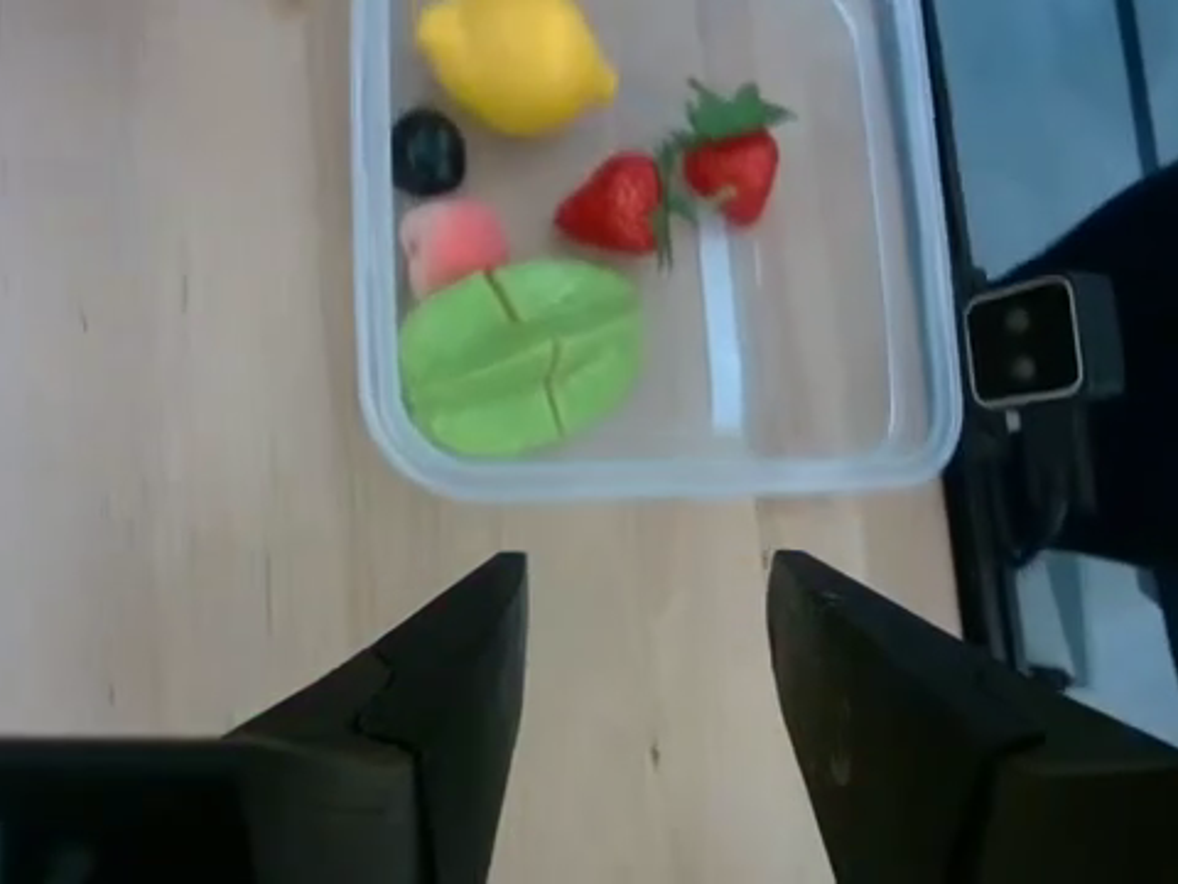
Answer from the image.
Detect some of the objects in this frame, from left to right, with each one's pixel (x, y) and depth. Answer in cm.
1. black round object: [428, 151]; 22.5 cm
2. pink toy piece: [442, 241]; 21.9 cm
3. yellow lemon: [521, 67]; 22.2 cm
4. green toy fruit: [526, 357]; 21.0 cm
5. red strawberry: [627, 205]; 25.5 cm
6. red strawberry: [732, 158]; 27.2 cm
7. clear plastic container: [811, 349]; 29.8 cm
8. black camera: [1054, 337]; 30.4 cm

